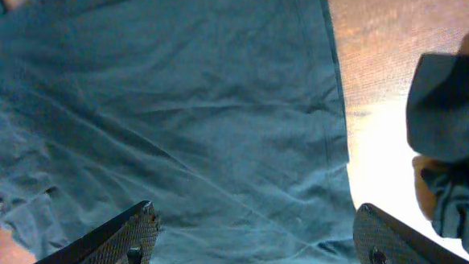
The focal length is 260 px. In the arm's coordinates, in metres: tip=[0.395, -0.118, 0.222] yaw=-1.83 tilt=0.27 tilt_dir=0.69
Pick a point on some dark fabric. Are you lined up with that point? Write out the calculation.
Dark fabric: pixel (462, 97)
Going straight down, the gripper lands at: (299, 98)
Gap right in the image ≈ 0.159 m
Gap up in the image ≈ 0.012 m
Image right, in the arm's axes = (cos(yaw), sin(yaw)) = (cos(-1.83), sin(-1.83)) = (-0.256, -0.967)
Image up, in the arm's axes = (-sin(yaw), cos(yaw)) = (0.967, -0.256)
Move = gap right × image right + gap up × image up = 0.159 × (-0.256, -0.967) + 0.012 × (0.967, -0.256) = (-0.029, -0.157) m
Goal = tip + move = (0.395, -0.118) + (-0.029, -0.157) = (0.366, -0.275) m
Length of the move = √((-0.029)² + (-0.157)²) = 0.160 m
Lined up (within 0.02 m)? 0.160 ≥ 0.02, so no
